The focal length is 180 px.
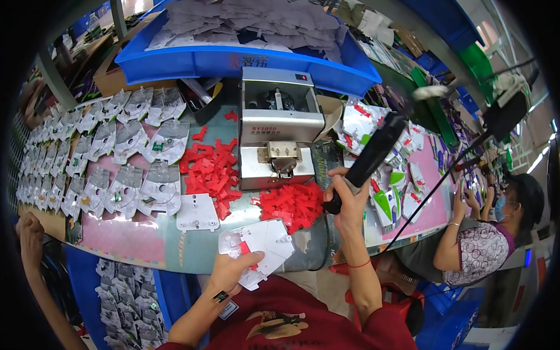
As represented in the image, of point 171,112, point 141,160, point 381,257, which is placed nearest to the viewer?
point 141,160

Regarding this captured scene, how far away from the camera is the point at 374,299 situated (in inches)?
10.84

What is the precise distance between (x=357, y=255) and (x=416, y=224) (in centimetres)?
30.2

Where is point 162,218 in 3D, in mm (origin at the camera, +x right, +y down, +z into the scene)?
(-225, 79, 287)

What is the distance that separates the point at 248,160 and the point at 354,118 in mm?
273

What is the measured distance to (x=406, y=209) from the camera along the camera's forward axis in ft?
1.363

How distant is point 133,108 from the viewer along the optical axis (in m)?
0.317

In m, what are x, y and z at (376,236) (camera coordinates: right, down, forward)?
(0.236, 0.149, 0.381)

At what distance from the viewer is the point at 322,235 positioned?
1.148 feet

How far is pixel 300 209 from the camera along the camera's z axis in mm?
329

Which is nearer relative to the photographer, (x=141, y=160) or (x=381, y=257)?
(x=141, y=160)

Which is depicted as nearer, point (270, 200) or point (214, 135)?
point (270, 200)

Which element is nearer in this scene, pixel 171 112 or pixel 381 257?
pixel 171 112

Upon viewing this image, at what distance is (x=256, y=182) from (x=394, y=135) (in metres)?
0.251

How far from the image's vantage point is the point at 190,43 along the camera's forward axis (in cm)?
27.1

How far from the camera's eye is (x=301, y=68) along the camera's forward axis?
29.6 cm

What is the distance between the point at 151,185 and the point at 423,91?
47.5 cm

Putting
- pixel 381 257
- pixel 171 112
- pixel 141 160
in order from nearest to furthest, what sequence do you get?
1. pixel 141 160
2. pixel 171 112
3. pixel 381 257

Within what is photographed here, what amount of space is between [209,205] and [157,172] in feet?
0.434

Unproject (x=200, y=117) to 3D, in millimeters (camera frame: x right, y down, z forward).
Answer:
(-164, -120, 336)

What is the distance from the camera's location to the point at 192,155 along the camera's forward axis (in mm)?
331

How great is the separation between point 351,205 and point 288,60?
0.890 ft

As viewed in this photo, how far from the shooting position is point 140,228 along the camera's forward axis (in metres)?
0.263
